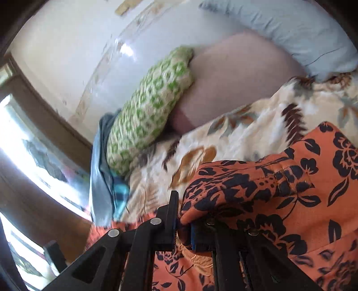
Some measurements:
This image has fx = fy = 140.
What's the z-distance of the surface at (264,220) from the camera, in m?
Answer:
0.077 meters
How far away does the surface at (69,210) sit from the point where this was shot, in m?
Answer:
0.707 meters
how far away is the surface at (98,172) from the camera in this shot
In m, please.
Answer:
0.525 meters
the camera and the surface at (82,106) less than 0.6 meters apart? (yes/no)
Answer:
No
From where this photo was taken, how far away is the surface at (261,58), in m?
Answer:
0.288 meters
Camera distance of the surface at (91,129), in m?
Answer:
1.044 meters
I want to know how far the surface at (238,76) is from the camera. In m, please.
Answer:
0.352 meters
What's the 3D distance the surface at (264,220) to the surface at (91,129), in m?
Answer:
1.347 meters
